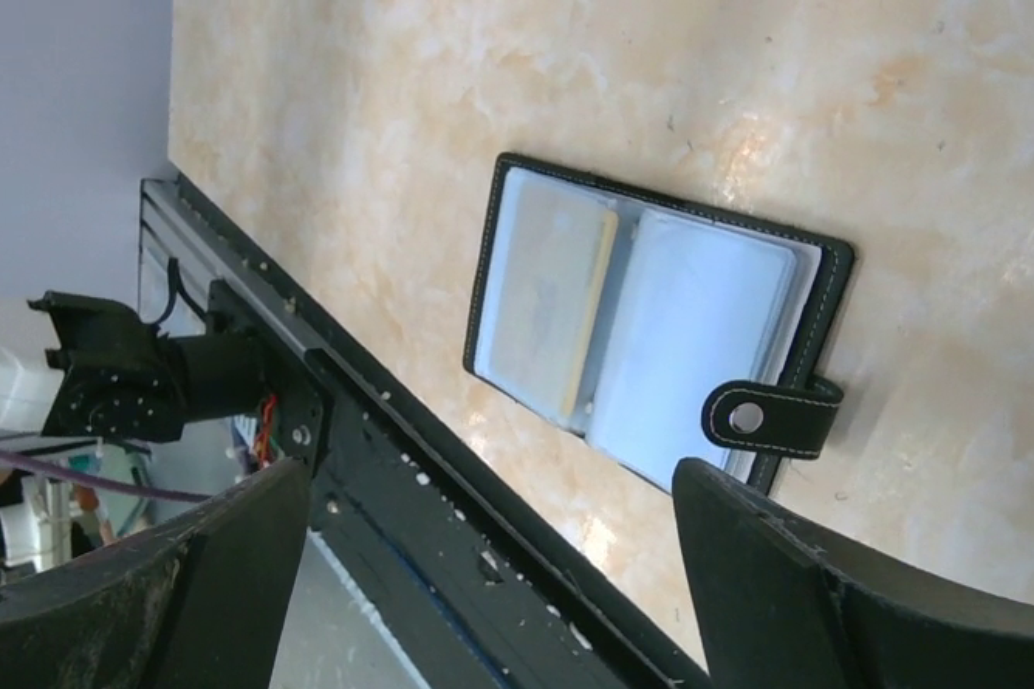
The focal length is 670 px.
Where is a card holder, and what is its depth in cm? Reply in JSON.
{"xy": [655, 301], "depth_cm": 24.0}
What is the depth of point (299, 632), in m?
0.521
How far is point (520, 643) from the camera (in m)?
0.333
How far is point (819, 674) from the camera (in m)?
0.081
